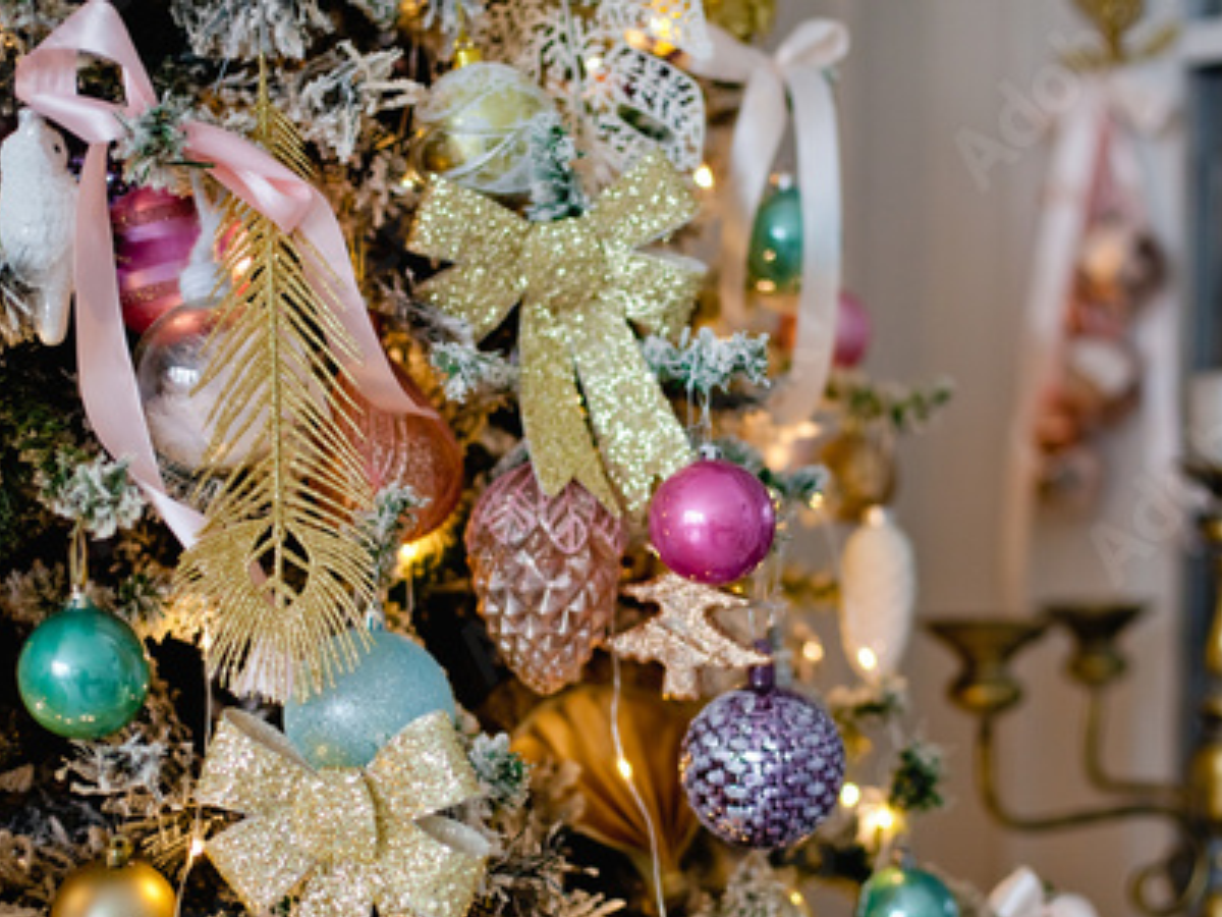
### how about the purple glitter ball ornament located at (x=762, y=765), is it farther than 59cm from the camera
Format: JSON
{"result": true}

### Quick one: depth of the white satin ribbon located at (x=1055, y=279) (cm)? Format: JSON
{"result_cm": 152.7}

### Which is the more distant of the gold feather ornament located at (x=294, y=466) and the cream ribbon bow located at (x=814, y=184)? Format: JSON
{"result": "cream ribbon bow"}

### What distance is the gold glitter bow located at (x=575, y=322) from the camera at (cm)? Format: JSON
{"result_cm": 92.4}

### Which lies at a shorter distance from the camera: the surface at (x=948, y=600) or the gold glitter pinecone ornament located at (x=545, y=576)? Format: JSON
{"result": "gold glitter pinecone ornament located at (x=545, y=576)"}

### Distance from camera: which is greater, the surface at (x=685, y=365) or the surface at (x=1070, y=536)? Format: JSON
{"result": "surface at (x=1070, y=536)"}

